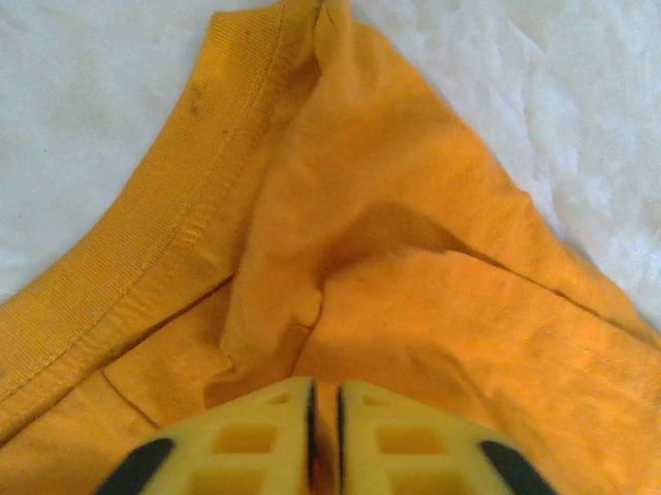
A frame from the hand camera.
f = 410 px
The point at <622, 86> and the point at <348, 173>: distance (centimeters)? Digits only.
=> 14.6
Need depth of the point at <538, 459> from the camera. (in centimeters) Digits only.
=> 18.6
Depth of the point at <353, 227> from the viewer (centimeters)? Digits only.
=> 14.3
From this vantage point, how far off is the point at <348, 173> (centimeters)? Digits only.
=> 13.9
Estimate the distance from the camera to the point at <76, 355>. (in centimeters) Digits only.
=> 11.8
